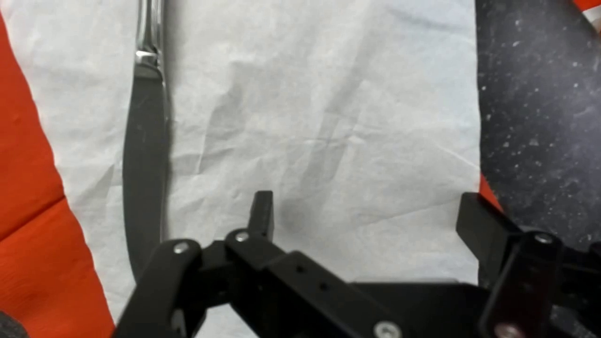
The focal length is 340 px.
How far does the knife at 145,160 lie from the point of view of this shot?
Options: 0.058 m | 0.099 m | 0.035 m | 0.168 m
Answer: 0.168 m
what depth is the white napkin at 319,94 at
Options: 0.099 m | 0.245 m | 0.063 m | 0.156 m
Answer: 0.156 m
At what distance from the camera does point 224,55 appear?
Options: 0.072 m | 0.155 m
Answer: 0.155 m
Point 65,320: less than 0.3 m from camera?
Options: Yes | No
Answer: Yes
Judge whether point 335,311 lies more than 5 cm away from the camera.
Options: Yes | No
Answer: Yes
